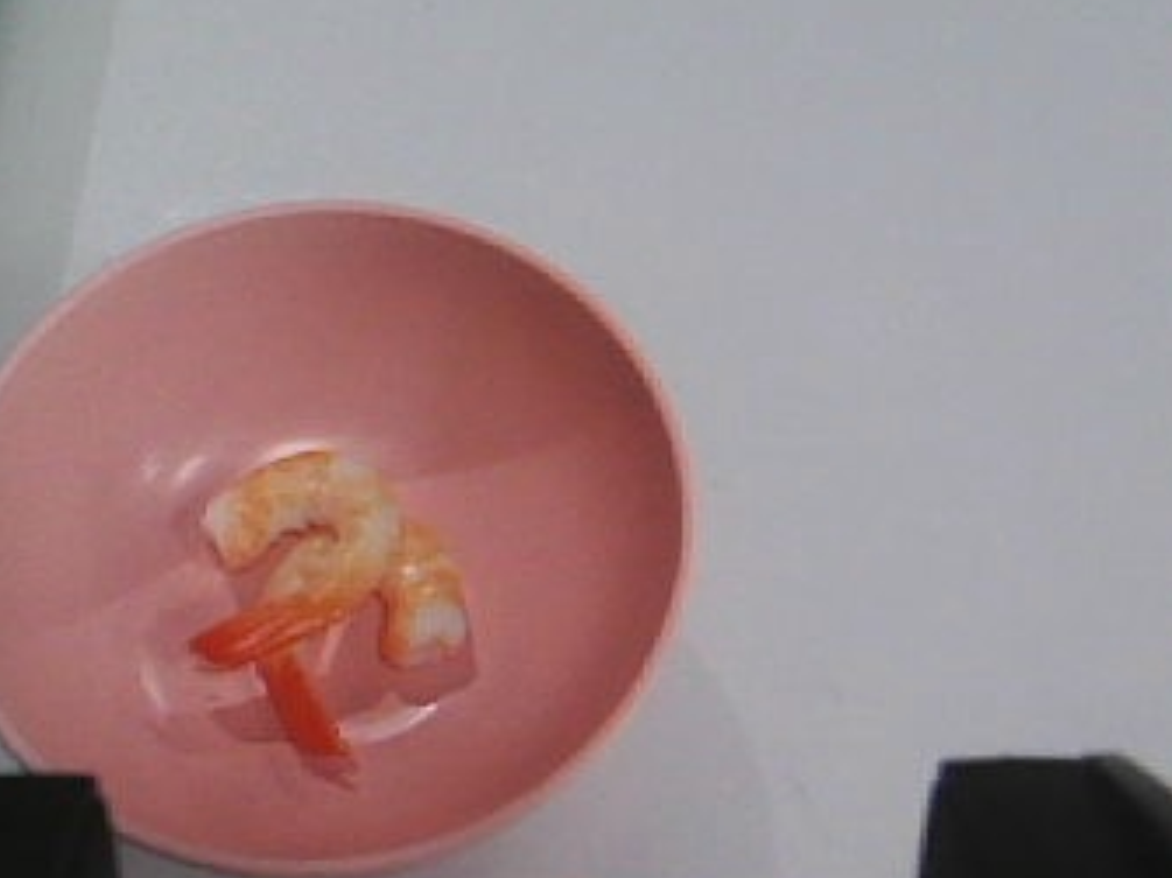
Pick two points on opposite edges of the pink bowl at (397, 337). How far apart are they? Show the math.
True size: about 13.1 cm
Opposite edges: (32, 332), (601, 739)
Size in the image = sqrt((601 - 32)^2 + (739 - 332)^2) = 700 px
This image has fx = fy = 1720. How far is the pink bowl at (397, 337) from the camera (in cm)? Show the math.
Distance = focal length * true size / size in the image = 1720 * 13.1 / 700 = 32.2 cm
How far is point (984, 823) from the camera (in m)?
0.104
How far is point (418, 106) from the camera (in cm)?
43.4
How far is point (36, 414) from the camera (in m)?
0.327
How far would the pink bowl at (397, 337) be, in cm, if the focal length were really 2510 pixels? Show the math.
Distance = focal length * true size / size in the image = 2510 * 13.1 / 700 = 47.0 cm
